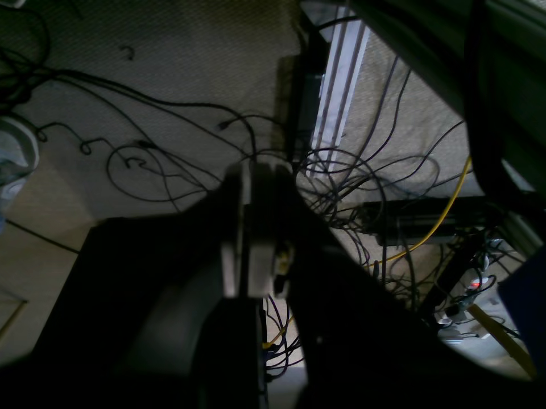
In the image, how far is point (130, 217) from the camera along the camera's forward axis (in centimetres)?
86.9

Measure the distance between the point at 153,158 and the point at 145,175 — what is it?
0.062 meters

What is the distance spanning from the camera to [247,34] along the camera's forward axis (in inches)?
22.13

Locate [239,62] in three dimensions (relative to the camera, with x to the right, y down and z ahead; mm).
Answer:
(-66, -273, 594)

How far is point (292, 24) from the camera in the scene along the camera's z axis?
55.1cm

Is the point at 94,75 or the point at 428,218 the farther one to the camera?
the point at 428,218

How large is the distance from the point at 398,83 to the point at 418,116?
4.09 inches

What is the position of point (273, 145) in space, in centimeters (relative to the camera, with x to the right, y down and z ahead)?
(0.0, -13.7, 72.0)

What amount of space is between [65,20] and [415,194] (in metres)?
0.901

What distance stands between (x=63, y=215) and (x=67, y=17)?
0.551 m

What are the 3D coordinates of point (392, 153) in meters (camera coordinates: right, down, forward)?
(0.296, -0.127, 0.797)

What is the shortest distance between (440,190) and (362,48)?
0.490 m

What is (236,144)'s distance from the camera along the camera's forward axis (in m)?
0.713

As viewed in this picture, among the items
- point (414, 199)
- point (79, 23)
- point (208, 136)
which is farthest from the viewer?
point (414, 199)

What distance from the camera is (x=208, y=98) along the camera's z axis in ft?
2.098

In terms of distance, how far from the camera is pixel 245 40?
568mm

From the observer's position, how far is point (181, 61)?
588 mm

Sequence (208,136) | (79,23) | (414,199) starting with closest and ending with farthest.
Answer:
(79,23), (208,136), (414,199)

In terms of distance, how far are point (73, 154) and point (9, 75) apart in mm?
200

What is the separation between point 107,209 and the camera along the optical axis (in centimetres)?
84.8

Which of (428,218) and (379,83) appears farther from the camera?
(428,218)

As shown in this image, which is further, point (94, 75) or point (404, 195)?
point (404, 195)

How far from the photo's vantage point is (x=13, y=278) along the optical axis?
3.293ft
